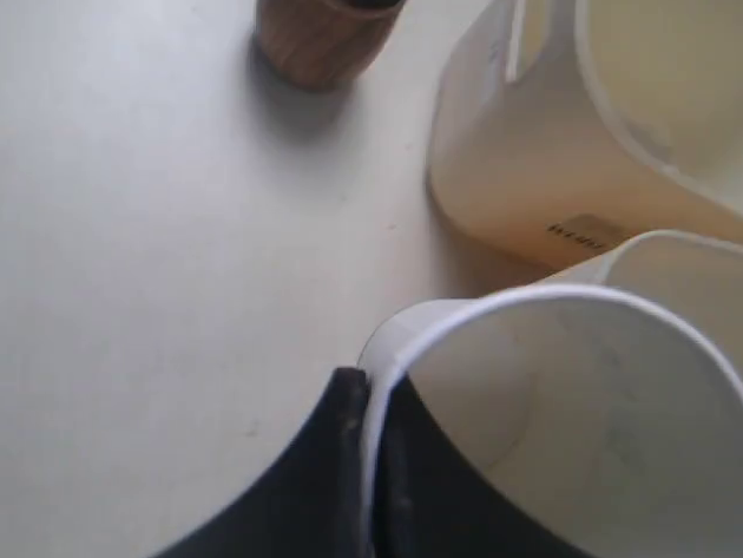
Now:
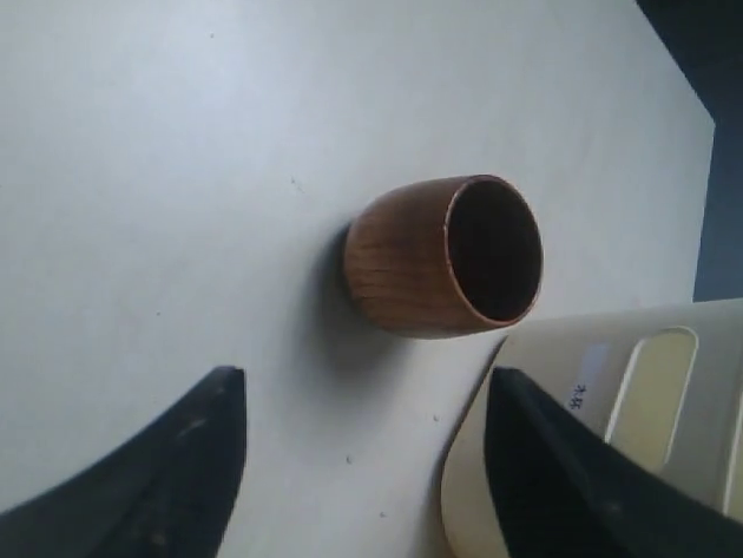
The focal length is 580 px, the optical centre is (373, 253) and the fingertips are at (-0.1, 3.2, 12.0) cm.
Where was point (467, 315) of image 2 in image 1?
[349, 20]
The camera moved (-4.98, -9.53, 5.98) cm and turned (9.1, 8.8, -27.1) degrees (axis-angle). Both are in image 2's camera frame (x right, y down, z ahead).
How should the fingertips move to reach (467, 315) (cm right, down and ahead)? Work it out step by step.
Same point in image 1: (349, 20)
Lens distortion: small
With the camera's turn undone = (349, 20) rotated by (-9.1, -8.8, 27.1) degrees = (349, 111)
Shift in y = 111 - 315 = -204 px
Pixels from centre = 111 - 253 = -142 px
Depth = (focal length * move down - pixels from centre * move ahead) / shift = (580 * (-9.53) - (-142) * 5.98) / (-204) = (-5527.4 - (-849.16)) / (-204) = -4678.24 / (-204) = 22.9 cm
Right of the camera = (x - centre x) * depth / focal length = (467 - 373) * 22.9 / 580 = 3.7 cm
Down from the camera = (y - centre y) * depth / focal length = (315 - 253) * 22.9 / 580 = 2.4 cm
Offset = (right, down, depth) - fingertips = (3.7, 2.4, 22.9) - (-0.1, 3.2, 12.0) = (3.8, -0.8, 10.9) cm
If I closed now, would that point be between the fingertips? no
